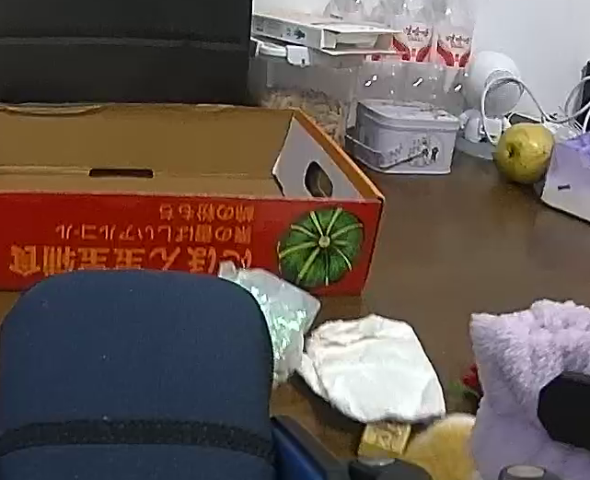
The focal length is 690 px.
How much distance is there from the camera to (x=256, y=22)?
2.303 ft

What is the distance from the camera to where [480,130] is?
844 mm

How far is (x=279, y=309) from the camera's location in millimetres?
341

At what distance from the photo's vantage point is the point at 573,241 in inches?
24.76

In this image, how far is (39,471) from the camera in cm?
11.2

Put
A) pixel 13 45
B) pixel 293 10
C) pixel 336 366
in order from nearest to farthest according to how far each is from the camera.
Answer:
pixel 336 366, pixel 13 45, pixel 293 10

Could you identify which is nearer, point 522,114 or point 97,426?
point 97,426

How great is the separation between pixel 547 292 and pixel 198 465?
1.505ft

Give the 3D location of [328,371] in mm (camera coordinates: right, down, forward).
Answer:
(19, 68, 356)

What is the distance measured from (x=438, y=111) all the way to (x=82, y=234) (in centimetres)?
47.7

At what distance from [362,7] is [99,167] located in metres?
0.367

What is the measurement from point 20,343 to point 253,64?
1.851 ft

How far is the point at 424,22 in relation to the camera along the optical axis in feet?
2.543

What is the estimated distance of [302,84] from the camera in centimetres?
68.2

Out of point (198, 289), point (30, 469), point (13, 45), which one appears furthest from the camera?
point (13, 45)

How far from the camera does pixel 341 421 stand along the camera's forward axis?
34.3 cm

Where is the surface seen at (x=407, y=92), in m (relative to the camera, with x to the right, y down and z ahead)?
(0.136, -0.171, 0.792)

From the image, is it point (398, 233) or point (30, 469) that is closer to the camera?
point (30, 469)

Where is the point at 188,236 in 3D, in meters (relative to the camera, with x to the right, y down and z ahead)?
(-0.065, -0.002, 0.416)

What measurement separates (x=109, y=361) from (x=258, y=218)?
28.8cm

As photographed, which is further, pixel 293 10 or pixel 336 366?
pixel 293 10

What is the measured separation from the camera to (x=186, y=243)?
1.374ft

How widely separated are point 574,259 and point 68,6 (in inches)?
20.06
